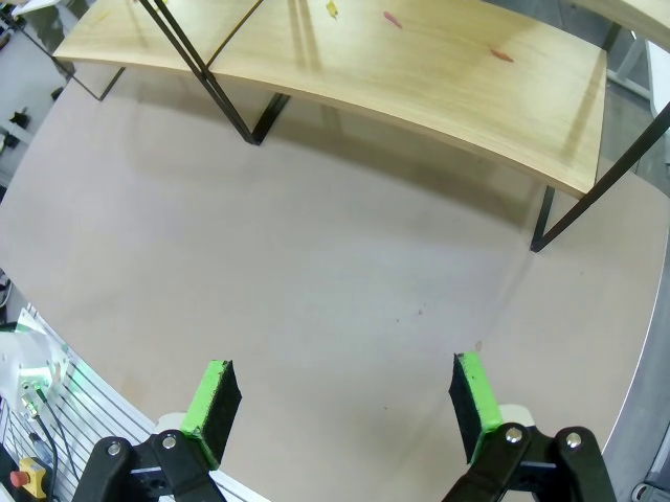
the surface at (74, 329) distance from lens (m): 0.50
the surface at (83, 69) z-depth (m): 0.66
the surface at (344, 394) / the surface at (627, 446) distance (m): 1.34
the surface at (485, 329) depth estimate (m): 0.40
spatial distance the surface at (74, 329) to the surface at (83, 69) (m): 0.61
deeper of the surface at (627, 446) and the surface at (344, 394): surface at (627, 446)
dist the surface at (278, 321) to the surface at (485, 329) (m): 0.24
